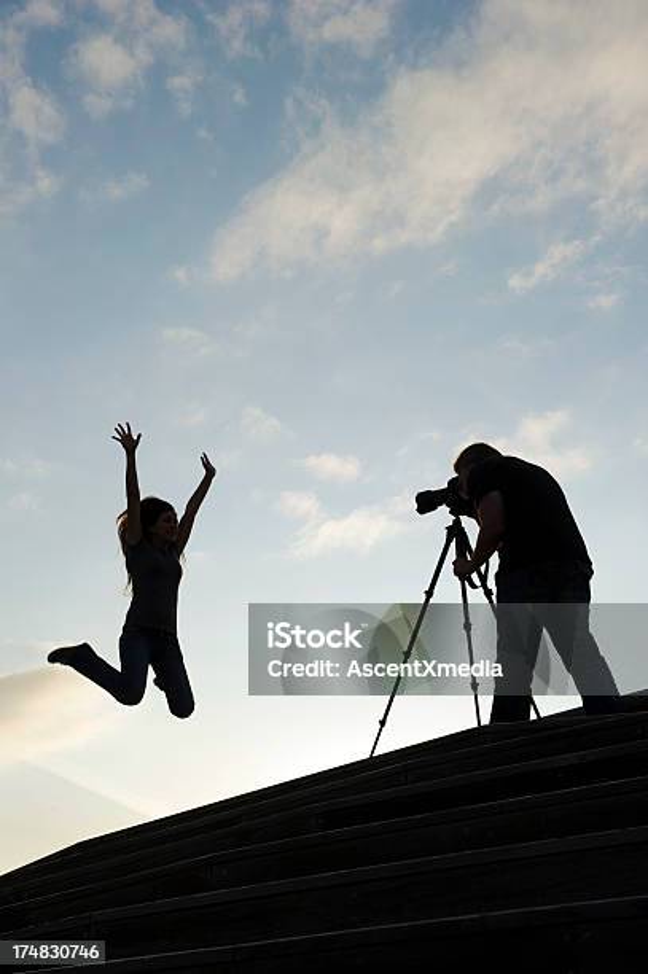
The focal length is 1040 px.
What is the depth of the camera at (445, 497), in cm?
660.2
